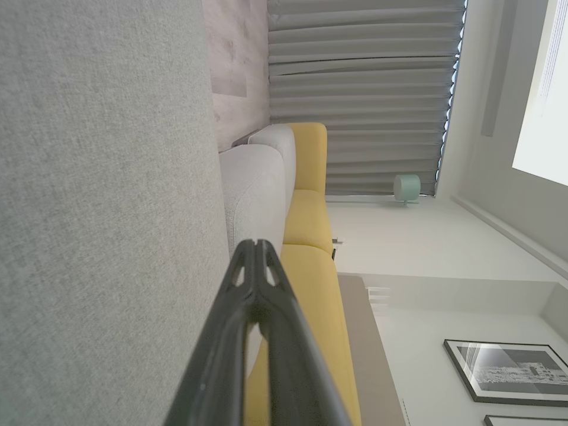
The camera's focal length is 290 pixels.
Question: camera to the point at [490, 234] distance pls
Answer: 270 centimetres

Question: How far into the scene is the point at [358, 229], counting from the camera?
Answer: 276 centimetres

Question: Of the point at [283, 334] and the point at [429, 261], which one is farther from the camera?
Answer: the point at [429, 261]

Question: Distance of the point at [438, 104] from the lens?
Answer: 340 centimetres

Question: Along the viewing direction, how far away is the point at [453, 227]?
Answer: 285 centimetres

